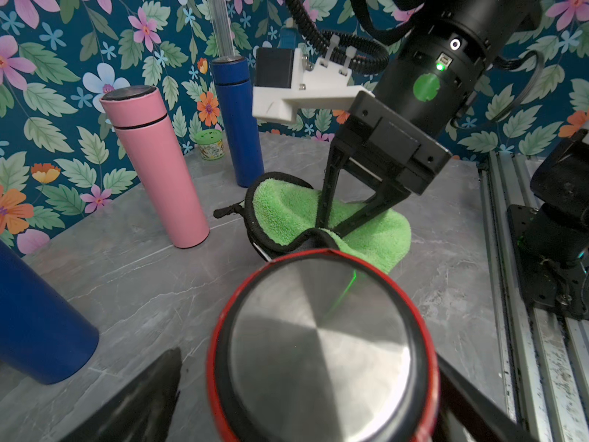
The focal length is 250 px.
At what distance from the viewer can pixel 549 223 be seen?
0.30 metres

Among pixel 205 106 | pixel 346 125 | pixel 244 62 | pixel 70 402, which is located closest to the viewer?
pixel 346 125

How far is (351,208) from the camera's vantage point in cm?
20.6

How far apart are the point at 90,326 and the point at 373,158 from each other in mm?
366

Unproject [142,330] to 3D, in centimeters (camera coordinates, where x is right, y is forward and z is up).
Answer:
(-19.2, 31.9, -13.0)

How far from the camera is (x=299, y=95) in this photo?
0.18 metres

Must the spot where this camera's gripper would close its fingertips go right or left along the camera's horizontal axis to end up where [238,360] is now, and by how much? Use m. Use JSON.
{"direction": "left", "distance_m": 0.019}

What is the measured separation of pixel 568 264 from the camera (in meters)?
0.31

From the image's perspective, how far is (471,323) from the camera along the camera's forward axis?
28.7 cm

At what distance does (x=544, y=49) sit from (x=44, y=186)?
92.5cm

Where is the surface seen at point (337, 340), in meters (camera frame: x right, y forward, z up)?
(0.012, 0.069, -0.031)

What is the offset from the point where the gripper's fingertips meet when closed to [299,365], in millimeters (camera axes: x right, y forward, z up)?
(-2, -30, 15)

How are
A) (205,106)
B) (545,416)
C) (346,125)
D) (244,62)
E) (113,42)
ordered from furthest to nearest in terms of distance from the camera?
1. (205,106)
2. (113,42)
3. (244,62)
4. (545,416)
5. (346,125)

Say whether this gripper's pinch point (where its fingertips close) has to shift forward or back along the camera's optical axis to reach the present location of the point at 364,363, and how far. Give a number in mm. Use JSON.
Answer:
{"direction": "back", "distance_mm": 30}

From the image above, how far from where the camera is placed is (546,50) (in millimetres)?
420

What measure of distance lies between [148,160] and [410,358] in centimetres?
35.5

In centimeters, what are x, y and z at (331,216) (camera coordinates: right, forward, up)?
(3.1, 20.9, 0.4)

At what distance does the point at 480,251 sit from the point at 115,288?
548 millimetres

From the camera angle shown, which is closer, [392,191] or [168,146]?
[392,191]

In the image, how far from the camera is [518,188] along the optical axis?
0.44 metres

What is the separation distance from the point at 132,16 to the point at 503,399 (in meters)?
0.83

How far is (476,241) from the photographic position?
37.7cm

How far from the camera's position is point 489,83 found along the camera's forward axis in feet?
1.57

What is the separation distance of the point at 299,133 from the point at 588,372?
0.71 m

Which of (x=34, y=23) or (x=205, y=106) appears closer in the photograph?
(x=34, y=23)

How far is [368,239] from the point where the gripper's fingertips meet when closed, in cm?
11.7

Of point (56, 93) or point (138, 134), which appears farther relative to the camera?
point (56, 93)
